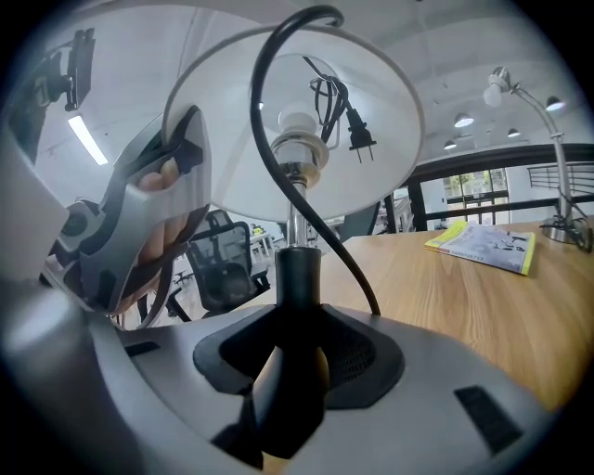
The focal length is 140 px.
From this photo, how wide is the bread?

I can't see the bread here.

